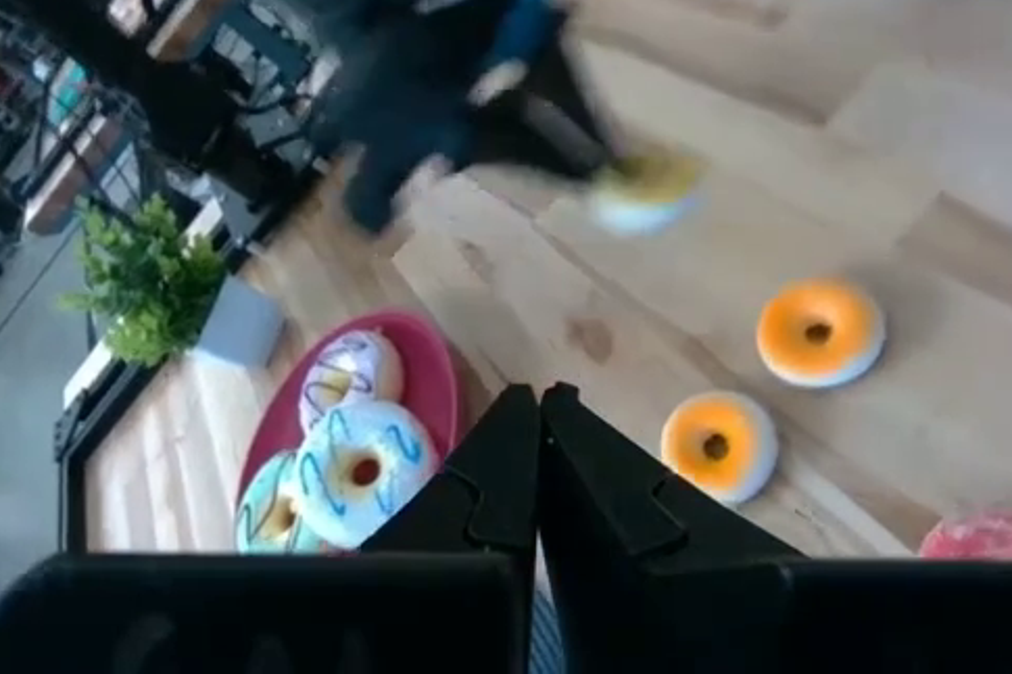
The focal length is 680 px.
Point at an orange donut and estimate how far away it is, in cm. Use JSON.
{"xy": [823, 320], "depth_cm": 28.6}
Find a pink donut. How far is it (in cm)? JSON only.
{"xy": [994, 535], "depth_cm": 21.7}
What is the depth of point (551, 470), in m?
0.08
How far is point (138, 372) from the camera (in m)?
0.72
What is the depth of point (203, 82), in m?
0.60
